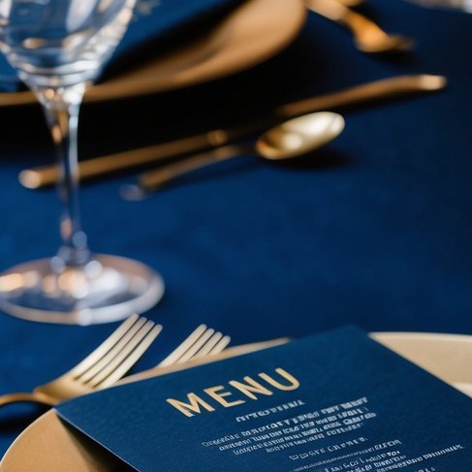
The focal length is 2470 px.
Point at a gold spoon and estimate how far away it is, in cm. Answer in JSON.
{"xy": [264, 147], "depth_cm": 133.9}
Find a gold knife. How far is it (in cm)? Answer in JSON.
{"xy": [240, 129], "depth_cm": 136.5}
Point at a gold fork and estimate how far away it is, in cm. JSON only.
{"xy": [197, 346], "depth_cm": 111.2}
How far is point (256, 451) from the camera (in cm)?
98.0
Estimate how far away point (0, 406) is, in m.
1.062
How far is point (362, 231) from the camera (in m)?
1.255
